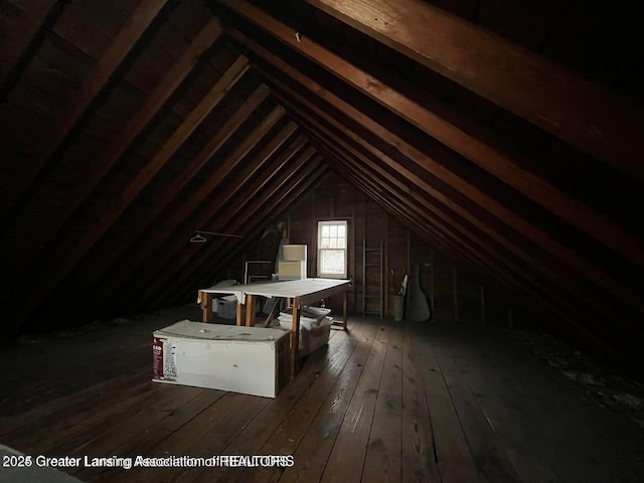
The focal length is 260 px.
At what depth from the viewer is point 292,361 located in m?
2.43

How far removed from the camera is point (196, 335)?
87.0 inches

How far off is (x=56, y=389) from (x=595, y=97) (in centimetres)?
351

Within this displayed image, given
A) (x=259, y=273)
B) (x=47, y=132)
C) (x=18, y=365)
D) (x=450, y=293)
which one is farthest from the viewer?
(x=259, y=273)

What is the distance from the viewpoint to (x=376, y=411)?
6.21ft

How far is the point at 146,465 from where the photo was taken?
136 centimetres

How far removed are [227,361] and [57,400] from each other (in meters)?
1.23

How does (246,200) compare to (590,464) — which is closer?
(590,464)

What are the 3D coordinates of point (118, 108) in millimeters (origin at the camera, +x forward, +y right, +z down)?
(2184, -1698, -1111)

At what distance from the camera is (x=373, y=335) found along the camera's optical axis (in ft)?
13.0

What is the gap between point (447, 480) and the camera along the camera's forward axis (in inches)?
50.8

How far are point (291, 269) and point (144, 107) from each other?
281 centimetres

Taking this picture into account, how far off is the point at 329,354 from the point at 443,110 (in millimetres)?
2774

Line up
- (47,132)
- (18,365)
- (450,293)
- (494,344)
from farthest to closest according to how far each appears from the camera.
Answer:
(450,293), (494,344), (18,365), (47,132)

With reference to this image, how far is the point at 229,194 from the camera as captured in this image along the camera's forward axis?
372cm

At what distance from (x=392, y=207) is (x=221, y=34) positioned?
311 centimetres

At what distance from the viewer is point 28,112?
1.88m

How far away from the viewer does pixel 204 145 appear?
3.01 meters

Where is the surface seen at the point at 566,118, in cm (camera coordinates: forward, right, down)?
(62, 58, -29)

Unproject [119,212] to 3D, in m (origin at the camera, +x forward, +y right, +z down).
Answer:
(2.73, -2.12, -0.30)

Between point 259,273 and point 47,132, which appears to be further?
point 259,273

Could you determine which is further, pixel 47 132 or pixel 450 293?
pixel 450 293

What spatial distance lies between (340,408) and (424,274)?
3797mm
